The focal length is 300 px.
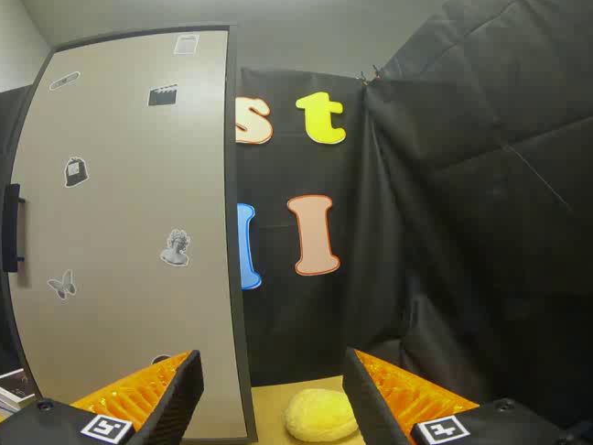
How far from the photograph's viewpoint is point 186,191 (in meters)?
0.368

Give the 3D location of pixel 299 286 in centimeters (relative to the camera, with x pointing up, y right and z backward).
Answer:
(-26.8, 1.4, -106.5)

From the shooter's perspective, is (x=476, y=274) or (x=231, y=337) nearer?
(x=231, y=337)

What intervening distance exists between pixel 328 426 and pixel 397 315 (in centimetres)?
56.9

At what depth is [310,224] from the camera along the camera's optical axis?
110.7cm

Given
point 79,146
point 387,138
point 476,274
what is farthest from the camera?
point 387,138

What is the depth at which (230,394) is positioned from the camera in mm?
346

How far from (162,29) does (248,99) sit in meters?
0.743

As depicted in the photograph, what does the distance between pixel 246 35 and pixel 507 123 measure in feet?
4.224

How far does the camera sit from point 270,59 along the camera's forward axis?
119.3 centimetres

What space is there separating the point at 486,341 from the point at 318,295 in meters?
0.657

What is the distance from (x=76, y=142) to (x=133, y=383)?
0.426 meters

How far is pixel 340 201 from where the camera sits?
1147 mm

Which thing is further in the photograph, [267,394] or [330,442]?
[267,394]

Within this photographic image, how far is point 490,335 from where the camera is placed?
523mm

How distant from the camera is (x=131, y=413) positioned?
71mm

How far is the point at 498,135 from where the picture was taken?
47.8 centimetres

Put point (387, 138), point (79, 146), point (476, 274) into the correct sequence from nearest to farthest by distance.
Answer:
point (79, 146)
point (476, 274)
point (387, 138)

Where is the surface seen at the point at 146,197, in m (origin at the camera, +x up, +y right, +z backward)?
(0.040, -0.200, -0.356)

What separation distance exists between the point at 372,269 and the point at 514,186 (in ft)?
2.091

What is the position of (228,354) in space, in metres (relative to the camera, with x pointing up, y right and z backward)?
(-0.204, -0.090, -0.354)

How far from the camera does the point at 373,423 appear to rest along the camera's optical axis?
0.286 feet

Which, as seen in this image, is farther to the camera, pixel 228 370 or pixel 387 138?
pixel 387 138
